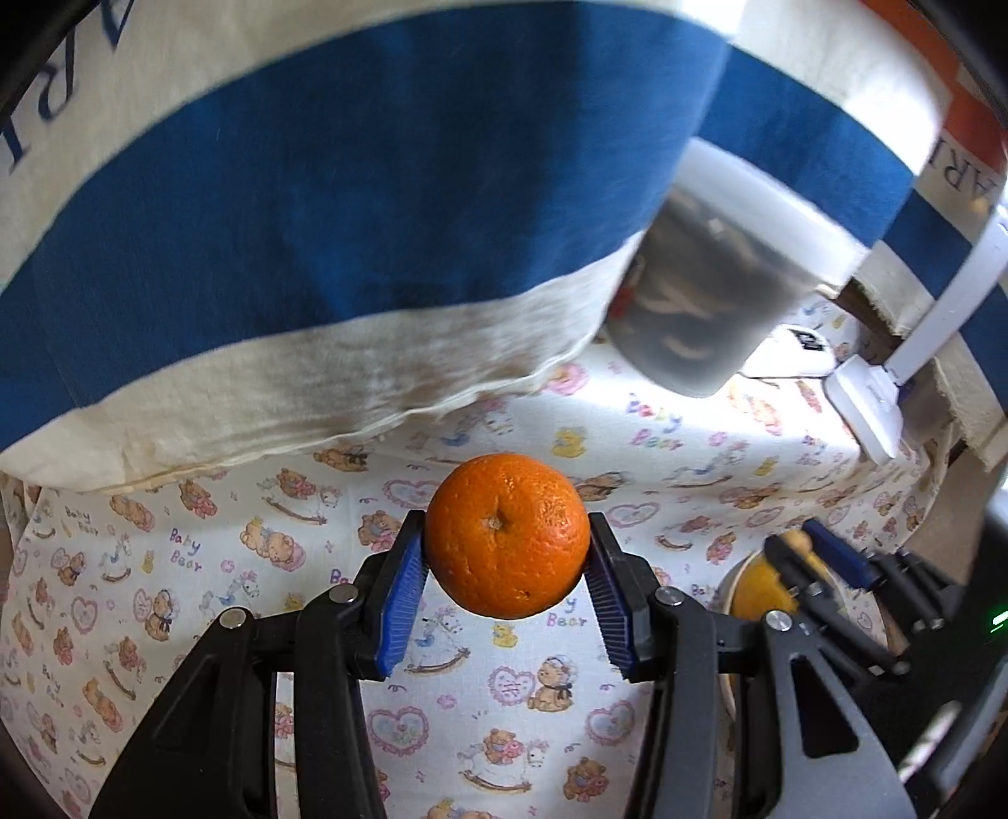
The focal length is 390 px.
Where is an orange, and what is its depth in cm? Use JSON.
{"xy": [505, 535], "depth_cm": 9.5}
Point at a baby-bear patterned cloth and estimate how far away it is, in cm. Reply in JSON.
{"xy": [509, 721], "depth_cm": 17.9}
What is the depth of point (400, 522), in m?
0.223
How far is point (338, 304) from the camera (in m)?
0.080
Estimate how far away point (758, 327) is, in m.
0.142
